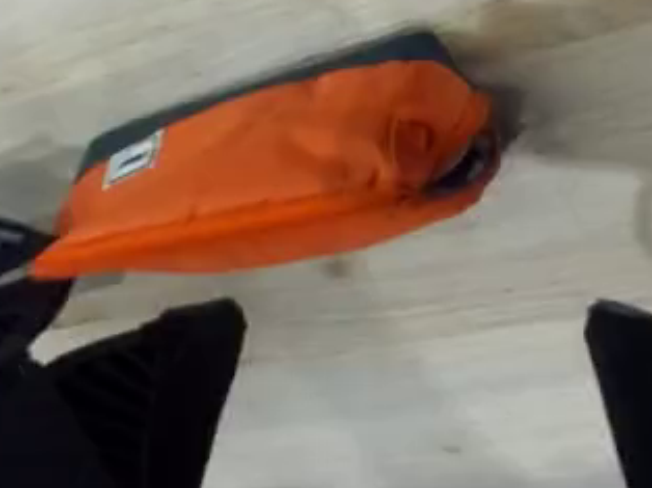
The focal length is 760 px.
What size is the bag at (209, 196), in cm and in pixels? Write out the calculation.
Actual size ~ 21.2 cm
Opposite edges: (39, 253), (492, 104)
Size in pixels = sqrt((492 - 39)**2 + (253 - 104)**2) = 477 px
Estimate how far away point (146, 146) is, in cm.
36.4
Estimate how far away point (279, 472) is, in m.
0.49
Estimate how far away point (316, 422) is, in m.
0.47
